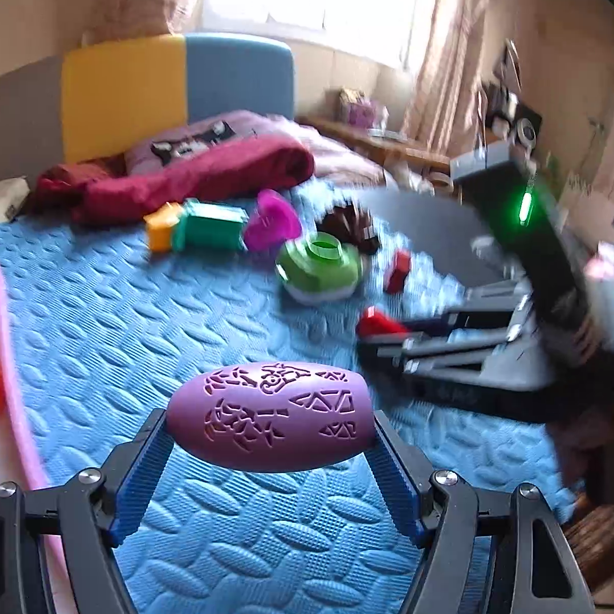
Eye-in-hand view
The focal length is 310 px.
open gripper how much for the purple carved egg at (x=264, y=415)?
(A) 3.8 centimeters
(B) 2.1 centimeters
A
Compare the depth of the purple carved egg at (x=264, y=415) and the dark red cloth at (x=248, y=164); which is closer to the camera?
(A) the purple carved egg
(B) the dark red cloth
A
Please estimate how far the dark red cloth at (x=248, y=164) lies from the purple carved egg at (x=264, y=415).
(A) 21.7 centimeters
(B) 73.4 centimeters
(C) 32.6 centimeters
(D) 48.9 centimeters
C
